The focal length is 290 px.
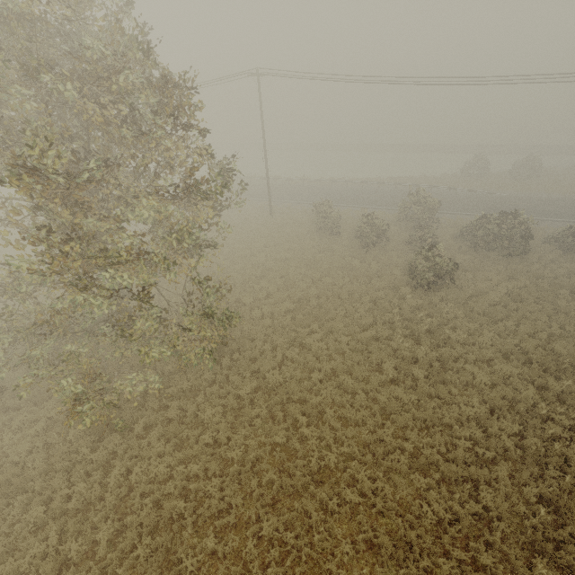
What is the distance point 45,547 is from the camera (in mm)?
8203

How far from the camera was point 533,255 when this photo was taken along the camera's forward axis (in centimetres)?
2012

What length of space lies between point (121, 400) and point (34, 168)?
32.8 feet

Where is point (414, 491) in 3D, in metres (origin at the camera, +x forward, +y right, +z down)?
(9.17, 4.06, 6.52)

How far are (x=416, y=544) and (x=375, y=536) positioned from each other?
1.13 meters

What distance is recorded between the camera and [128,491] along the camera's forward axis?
375 inches

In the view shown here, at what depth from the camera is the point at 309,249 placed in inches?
899

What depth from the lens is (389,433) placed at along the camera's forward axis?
34.3 feet

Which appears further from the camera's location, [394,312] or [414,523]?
[394,312]

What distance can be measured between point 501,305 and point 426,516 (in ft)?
41.0

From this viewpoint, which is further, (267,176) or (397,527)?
(267,176)

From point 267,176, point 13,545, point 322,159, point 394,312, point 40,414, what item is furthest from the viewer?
point 322,159

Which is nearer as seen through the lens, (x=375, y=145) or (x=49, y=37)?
(x=49, y=37)

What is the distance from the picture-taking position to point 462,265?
19.6m

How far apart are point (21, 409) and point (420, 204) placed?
92.9ft

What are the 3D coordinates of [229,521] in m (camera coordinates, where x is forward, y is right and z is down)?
(8.74, -1.76, 7.12)

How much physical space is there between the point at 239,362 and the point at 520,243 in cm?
2015

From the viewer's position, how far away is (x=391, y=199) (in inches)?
1265

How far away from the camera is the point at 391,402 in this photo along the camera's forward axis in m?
11.2

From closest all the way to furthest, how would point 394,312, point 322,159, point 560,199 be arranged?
point 394,312
point 560,199
point 322,159

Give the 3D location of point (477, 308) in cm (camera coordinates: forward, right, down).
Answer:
(1594, 1053, 117)

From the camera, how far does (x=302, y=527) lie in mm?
8508
